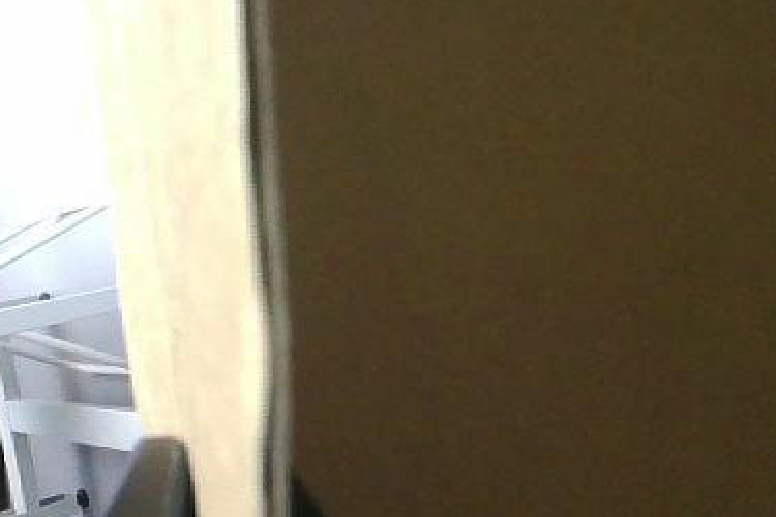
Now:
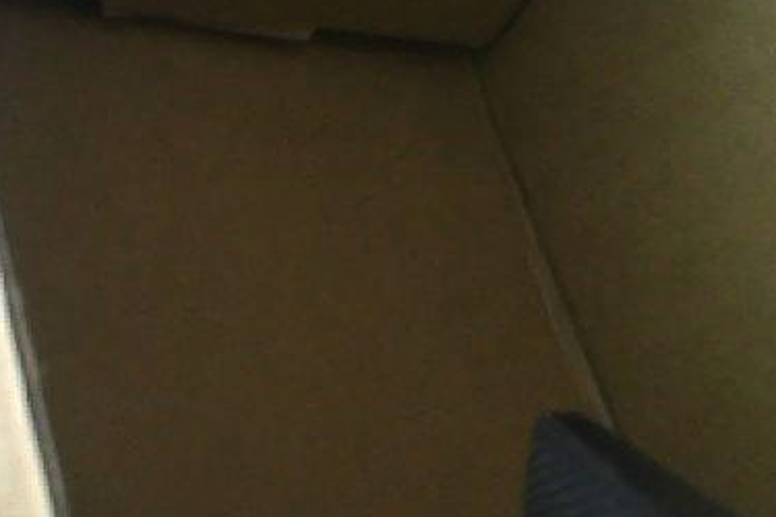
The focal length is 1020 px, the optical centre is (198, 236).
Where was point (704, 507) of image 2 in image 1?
on the gripper
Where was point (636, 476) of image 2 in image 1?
on the gripper
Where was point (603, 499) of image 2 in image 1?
on the gripper
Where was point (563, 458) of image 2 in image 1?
on the gripper
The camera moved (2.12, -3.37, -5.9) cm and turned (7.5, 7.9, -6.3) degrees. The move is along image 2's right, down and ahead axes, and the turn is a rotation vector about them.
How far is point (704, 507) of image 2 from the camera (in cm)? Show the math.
Match in image 1: it moves with the camera, so can't triangulate
Estimated depth ≈ 9.4 cm
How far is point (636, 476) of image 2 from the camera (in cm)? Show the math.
Match in image 1: it moves with the camera, so can't triangulate
Estimated depth ≈ 9.9 cm
